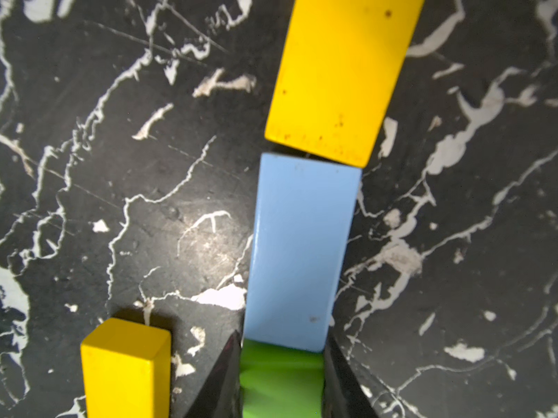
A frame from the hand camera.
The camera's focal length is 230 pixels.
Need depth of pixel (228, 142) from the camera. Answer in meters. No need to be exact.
around 0.08 metres

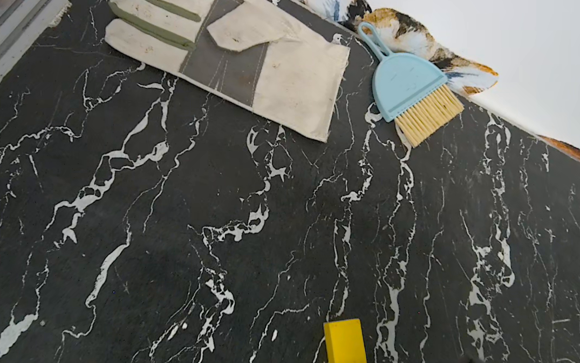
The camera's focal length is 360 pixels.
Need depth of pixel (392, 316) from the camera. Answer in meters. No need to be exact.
around 0.35 metres

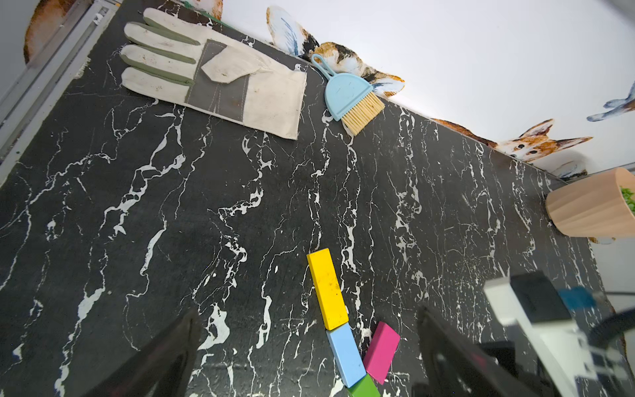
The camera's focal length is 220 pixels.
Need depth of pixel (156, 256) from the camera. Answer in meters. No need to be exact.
around 0.25 metres

